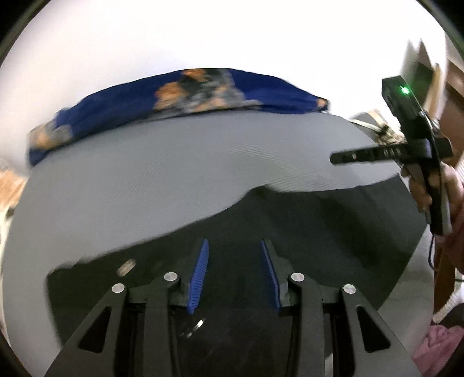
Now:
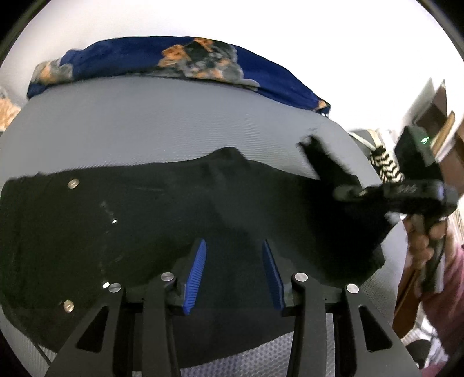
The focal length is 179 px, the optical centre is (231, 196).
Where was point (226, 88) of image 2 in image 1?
[229, 114]
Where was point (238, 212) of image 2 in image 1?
[288, 247]
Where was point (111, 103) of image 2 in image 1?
[123, 161]
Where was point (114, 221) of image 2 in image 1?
hidden
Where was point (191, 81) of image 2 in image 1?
[193, 116]
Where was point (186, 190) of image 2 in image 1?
[237, 242]
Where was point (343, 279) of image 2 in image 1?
[385, 276]
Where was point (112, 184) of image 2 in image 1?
[162, 255]
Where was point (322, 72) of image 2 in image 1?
[312, 70]
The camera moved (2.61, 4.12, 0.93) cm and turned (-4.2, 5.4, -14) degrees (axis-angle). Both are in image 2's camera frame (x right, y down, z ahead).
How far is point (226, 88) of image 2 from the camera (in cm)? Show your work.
Same point in image 1: (229, 114)
Lens distortion: too large to triangulate
Depth: about 42.2 cm
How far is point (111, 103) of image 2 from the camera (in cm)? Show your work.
Same point in image 1: (123, 161)
Lens distortion: too large to triangulate
Depth: about 24.4 cm
